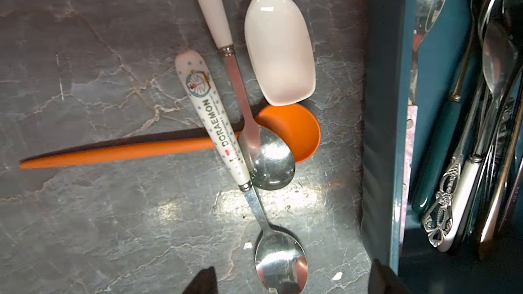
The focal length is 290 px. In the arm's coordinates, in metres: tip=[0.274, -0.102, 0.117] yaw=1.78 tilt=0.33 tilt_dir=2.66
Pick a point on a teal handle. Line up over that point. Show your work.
Teal handle: at (439, 140)
Where the gripper would land: (263, 169)
Offset right in the image ~ 0.130 m
Offset up in the image ~ 0.011 m
Image right, in the arm's axes = (cos(yaw), sin(yaw)) = (cos(1.78), sin(1.78)) = (-0.208, 0.978)
Image up, in the arm's axes = (-sin(yaw), cos(yaw)) = (-0.978, -0.208)
Move = offset right * image right + offset up * image up = 0.130 * (-0.208, 0.978) + 0.011 * (-0.978, -0.208) = (-0.038, 0.125) m
Target = tip + move = (0.274, -0.102) + (-0.038, 0.125) = (0.236, 0.023) m
Length of the move = sqrt((-0.038)**2 + 0.125**2) = 0.131 m
Lined up to begin with (within 0.02 m)? 0.131 >= 0.02, so no
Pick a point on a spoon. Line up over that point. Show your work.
Spoon: at (282, 267)
Where the gripper would land: (263, 169)
Offset right in the image ~ 0.012 m
Offset up in the image ~ -0.070 m
Image right, in the arm's axes = (cos(yaw), sin(yaw)) = (cos(1.78), sin(1.78)) = (-0.208, 0.978)
Image up, in the arm's axes = (-sin(yaw), cos(yaw)) = (-0.978, -0.208)
Move = offset right * image right + offset up * image up = 0.012 * (-0.208, 0.978) + (-0.070) * (-0.978, -0.208) = (0.066, 0.026) m
Target = tip + move = (0.274, -0.102) + (0.066, 0.026) = (0.340, -0.076) m
Length of the move = sqrt(0.066**2 + 0.026**2) = 0.071 m
Lined up to begin with (within 0.02 m)? 0.071 >= 0.02, so no
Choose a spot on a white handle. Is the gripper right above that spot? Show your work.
White handle: at (192, 68)
Where the gripper would land: (263, 169)
Offset right in the image ~ -0.038 m
Offset up in the image ~ 0.063 m
Image right, in the arm's axes = (cos(yaw), sin(yaw)) = (cos(1.78), sin(1.78)) = (-0.208, 0.978)
Image up, in the arm's axes = (-sin(yaw), cos(yaw)) = (-0.978, -0.208)
Move = offset right * image right + offset up * image up = -0.038 * (-0.208, 0.978) + 0.063 * (-0.978, -0.208) = (-0.054, -0.050) m
Target = tip + move = (0.274, -0.102) + (-0.054, -0.050) = (0.220, -0.152) m
Length of the move = sqrt((-0.054)**2 + (-0.050)**2) = 0.074 m
Lined up (within 0.02 m)? 0.074 >= 0.02, so no
